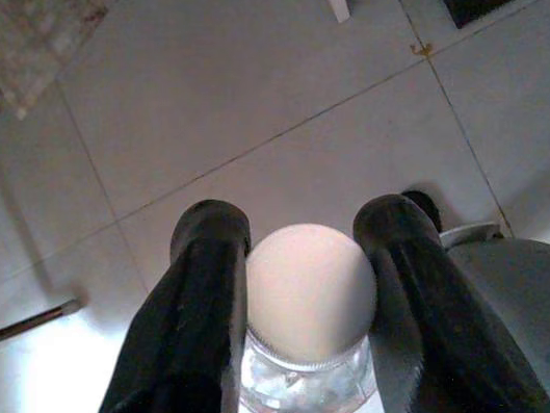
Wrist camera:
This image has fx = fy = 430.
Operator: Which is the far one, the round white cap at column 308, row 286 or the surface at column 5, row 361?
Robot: the surface at column 5, row 361
